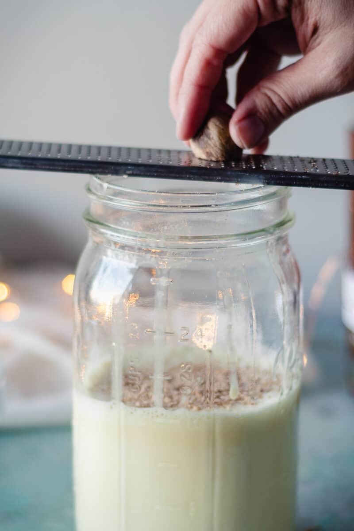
Is the whole nutmeg seed small enough across to fit a 0.9 cm opening? (yes/no)

no

Can you tell how far the jar rim is from the camera? Tell me briefly.

The distance from the camera to the jar rim is 37.8 cm.

The jar rim — how long is it? Tell me briefly.

The estimate for the length of the jar rim is 8.2 cm.

